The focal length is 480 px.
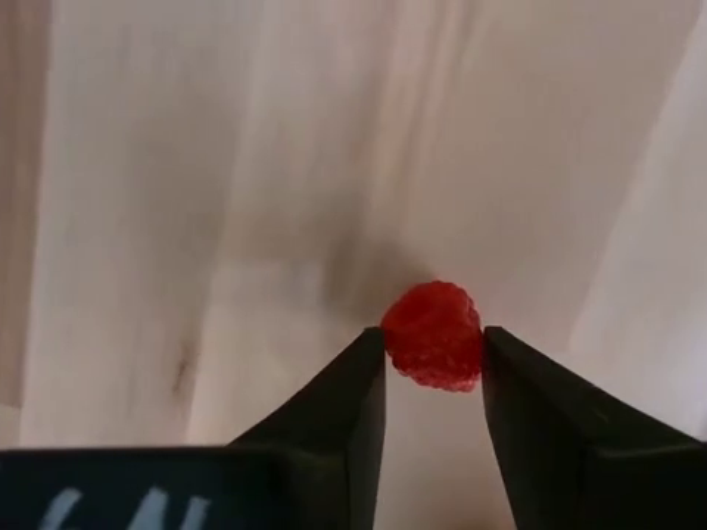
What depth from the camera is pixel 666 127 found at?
0.341 ft

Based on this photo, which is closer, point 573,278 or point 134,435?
point 573,278

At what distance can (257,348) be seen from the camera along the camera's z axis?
12.8 cm

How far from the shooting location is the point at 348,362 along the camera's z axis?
0.281ft

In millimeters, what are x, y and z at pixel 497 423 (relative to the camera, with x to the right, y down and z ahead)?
(27, 30, 89)

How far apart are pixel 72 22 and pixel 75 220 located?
4.4 centimetres

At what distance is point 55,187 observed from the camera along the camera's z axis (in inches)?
4.73

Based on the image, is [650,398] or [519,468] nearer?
[519,468]

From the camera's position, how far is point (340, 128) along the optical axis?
111mm

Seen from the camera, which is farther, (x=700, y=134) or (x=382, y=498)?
(x=382, y=498)

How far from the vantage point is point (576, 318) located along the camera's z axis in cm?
11.8

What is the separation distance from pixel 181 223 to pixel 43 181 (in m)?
0.03

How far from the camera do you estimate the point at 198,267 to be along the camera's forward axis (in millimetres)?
123

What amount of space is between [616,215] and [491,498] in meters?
0.09

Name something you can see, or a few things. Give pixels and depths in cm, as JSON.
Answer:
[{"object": "wooden table", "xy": [209, 221], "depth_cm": 11.9}, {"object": "small red bumpy toy berry", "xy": [432, 337], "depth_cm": 10.6}]

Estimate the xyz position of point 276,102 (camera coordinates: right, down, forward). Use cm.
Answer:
(-1.7, -3.7, 11.0)

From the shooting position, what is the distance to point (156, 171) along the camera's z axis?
4.61 inches

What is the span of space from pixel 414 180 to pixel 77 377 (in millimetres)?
104
